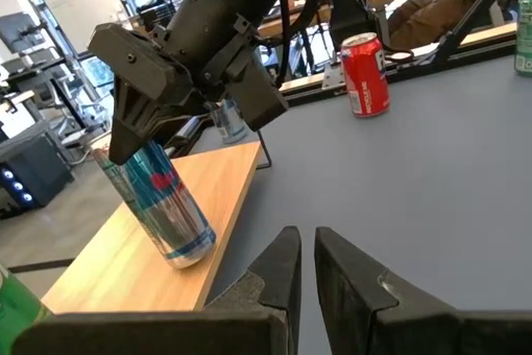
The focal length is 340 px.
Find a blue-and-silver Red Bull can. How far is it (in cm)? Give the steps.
Pixel: (150, 187)
Endpoints: (132, 210), (179, 177)
Apparent span = √((179 − 132)² + (210 − 177)²) = 57 px
Actual span ≈ 4.9 cm
Distance from the camera = focal length × actual span / apparent span = 340 × 4.9 / 57 = 29.2 cm
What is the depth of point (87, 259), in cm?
39.2
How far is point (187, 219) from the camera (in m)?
0.31
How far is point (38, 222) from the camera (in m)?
2.67
